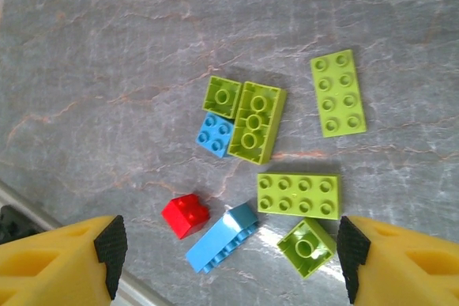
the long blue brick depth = 25.4 centimeters
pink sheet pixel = Not in this picture
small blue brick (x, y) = (215, 134)
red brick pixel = (186, 213)
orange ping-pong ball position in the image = Not in view
